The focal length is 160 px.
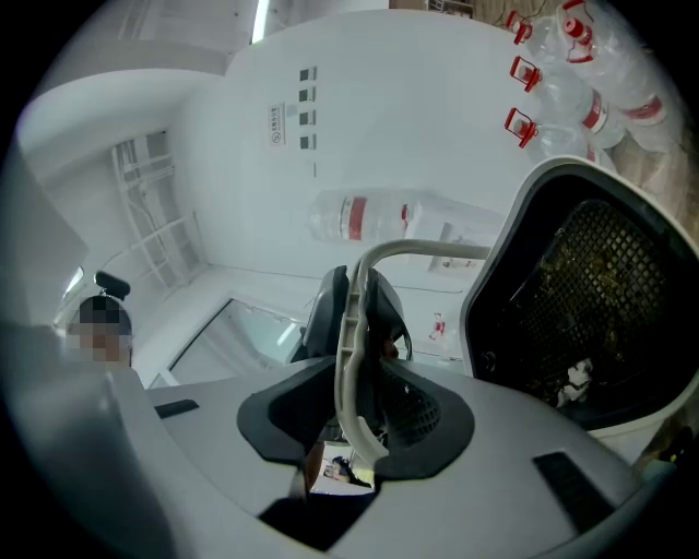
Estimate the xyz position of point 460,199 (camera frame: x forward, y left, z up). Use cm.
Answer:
(72.5, -54.9, 41.0)

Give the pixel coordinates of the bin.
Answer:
(590,295)

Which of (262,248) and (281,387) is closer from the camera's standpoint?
(281,387)

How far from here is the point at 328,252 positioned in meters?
1.155

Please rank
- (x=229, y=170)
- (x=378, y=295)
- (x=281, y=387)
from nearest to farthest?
(x=281, y=387), (x=378, y=295), (x=229, y=170)

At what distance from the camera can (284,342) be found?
152.8 centimetres

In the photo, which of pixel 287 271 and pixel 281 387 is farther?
pixel 287 271

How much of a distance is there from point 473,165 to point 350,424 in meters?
1.010

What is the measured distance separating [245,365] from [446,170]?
2.503 metres

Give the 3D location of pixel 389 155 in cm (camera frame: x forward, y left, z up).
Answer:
(70.5, -17.3, 61.2)

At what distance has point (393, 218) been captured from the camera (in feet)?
2.231

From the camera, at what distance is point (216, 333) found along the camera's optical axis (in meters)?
1.367

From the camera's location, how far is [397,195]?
72.9 cm

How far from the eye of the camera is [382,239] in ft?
2.383

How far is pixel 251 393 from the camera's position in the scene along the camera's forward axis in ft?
0.188

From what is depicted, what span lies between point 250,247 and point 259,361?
4.644ft

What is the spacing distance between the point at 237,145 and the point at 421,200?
126.5 cm

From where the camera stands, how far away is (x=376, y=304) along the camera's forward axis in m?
0.109
